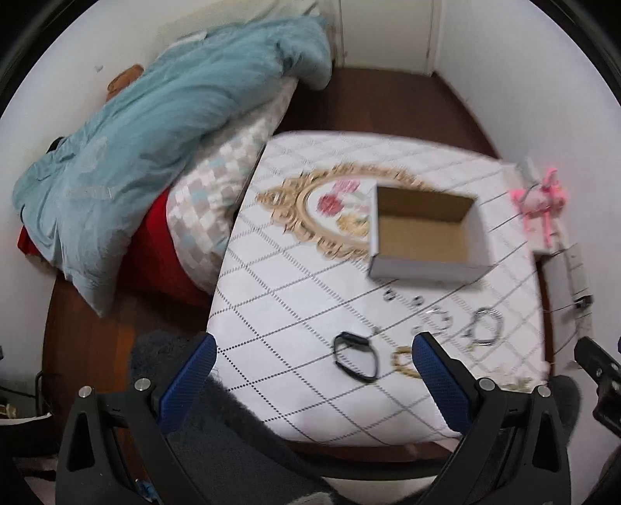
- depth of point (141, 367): 9.3in
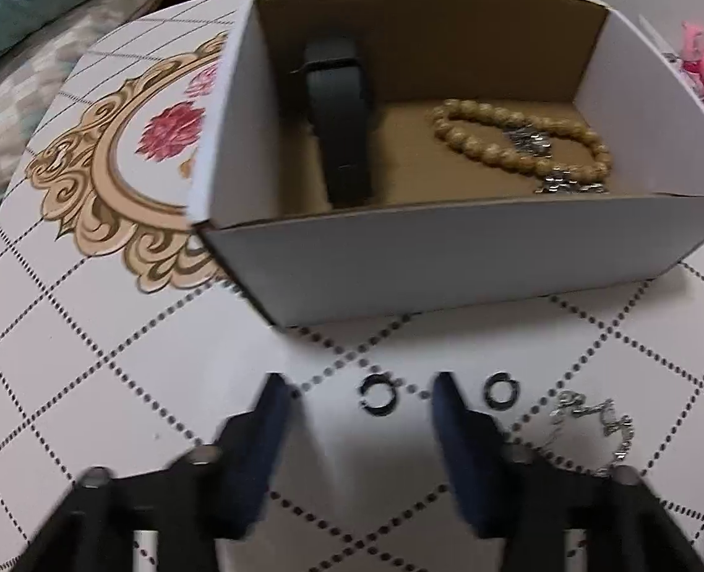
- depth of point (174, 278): 5.9in
